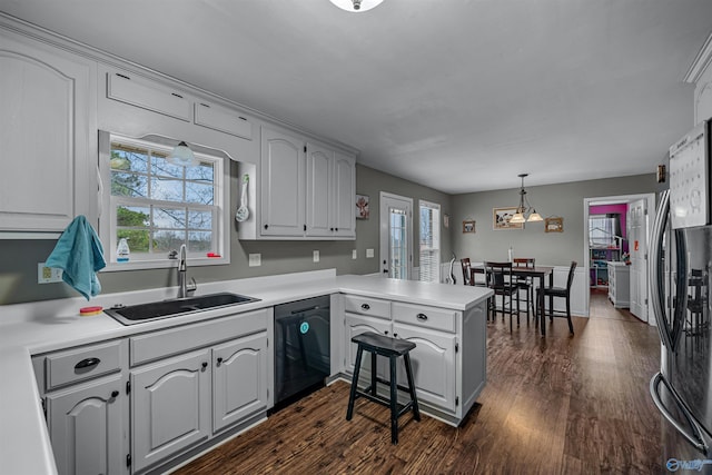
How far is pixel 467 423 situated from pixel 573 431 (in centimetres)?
67

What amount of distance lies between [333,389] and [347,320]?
57 cm

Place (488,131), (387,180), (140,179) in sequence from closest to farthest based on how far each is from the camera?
1. (140,179)
2. (488,131)
3. (387,180)

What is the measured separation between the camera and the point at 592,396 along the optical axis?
2.48 meters

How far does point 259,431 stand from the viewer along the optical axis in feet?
6.68

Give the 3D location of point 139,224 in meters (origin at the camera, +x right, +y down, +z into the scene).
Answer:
(-1.50, -0.09, 2.15)

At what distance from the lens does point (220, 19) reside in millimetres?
1488

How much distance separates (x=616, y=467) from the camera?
1720 millimetres

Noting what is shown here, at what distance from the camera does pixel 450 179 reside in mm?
5156

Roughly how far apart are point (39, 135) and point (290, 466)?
2.16 m

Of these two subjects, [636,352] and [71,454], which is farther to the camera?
[636,352]

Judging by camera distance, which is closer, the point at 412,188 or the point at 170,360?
the point at 170,360

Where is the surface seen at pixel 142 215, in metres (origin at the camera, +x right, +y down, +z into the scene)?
(-1.49, -0.16, 2.17)

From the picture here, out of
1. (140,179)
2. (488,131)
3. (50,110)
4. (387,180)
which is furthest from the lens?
(387,180)

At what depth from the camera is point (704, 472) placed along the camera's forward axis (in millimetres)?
898

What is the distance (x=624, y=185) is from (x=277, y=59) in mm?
5677

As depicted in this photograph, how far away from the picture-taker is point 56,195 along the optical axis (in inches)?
62.3

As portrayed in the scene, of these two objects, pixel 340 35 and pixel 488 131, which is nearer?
pixel 340 35

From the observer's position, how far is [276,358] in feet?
7.14

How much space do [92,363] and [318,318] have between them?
1.40m

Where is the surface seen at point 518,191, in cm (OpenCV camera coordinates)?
(307, -86, 584)

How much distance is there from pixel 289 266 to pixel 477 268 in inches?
129

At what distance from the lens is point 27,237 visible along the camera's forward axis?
1513 mm
